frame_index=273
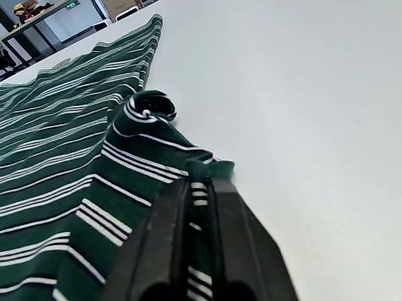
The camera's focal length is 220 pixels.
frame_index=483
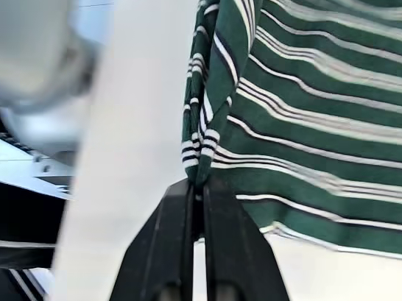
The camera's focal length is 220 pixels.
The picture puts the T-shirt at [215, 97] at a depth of 8.9 cm.
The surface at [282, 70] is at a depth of 17.2 cm.
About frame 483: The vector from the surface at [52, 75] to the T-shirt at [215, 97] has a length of 13.2 cm.
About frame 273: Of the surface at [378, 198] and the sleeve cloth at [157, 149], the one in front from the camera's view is the surface at [378, 198].
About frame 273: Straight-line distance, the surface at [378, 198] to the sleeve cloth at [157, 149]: 10.6 cm.
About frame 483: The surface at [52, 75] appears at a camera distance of 15.8 cm.
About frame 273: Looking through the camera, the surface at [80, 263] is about 10.5 cm away.
